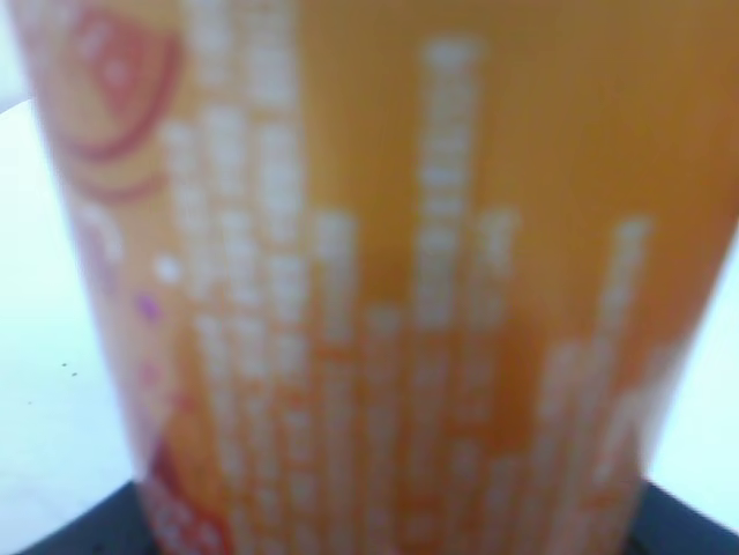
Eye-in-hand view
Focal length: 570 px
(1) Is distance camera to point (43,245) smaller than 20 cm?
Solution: no
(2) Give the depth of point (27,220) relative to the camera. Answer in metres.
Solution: 0.341
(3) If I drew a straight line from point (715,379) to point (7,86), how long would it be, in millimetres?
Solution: 620
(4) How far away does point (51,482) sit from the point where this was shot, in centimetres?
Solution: 19.8
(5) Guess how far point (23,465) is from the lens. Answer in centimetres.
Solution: 20.3
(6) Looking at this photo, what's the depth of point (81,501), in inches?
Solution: 7.6
